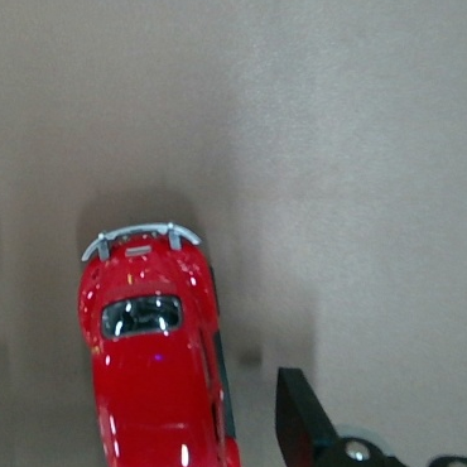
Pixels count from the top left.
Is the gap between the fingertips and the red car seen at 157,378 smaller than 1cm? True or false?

false

